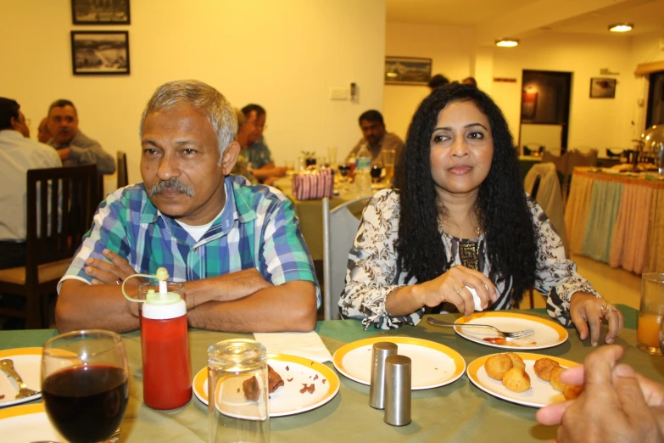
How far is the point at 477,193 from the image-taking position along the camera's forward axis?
1976 mm

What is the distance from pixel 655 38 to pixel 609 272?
844 cm

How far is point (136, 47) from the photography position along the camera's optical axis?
6.14 metres

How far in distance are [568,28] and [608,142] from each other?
311cm

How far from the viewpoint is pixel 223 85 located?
6367 millimetres

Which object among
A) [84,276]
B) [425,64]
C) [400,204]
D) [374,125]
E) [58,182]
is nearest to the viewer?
[84,276]

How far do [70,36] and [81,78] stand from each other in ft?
1.53

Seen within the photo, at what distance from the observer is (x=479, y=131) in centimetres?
183

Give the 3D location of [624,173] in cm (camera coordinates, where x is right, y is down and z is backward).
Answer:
(309, -51, -558)

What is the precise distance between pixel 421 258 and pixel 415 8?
8.46 metres

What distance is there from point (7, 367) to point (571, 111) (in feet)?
41.4

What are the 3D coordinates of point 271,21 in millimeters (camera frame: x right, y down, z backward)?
(-724, -2402, -6352)

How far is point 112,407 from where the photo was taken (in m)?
0.72

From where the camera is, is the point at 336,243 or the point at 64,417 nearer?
the point at 64,417

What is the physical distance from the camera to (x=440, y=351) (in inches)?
48.1

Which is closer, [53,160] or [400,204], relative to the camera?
[400,204]

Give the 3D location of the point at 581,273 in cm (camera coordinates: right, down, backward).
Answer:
(254, 53, -539)

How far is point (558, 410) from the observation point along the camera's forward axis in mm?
732

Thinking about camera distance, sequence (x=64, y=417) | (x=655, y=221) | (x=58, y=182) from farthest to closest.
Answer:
(x=655, y=221) → (x=58, y=182) → (x=64, y=417)

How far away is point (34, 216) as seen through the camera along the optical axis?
9.62 ft

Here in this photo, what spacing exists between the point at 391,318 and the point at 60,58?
6.07 metres

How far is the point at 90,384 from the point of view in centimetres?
70

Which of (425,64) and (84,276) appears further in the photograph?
(425,64)
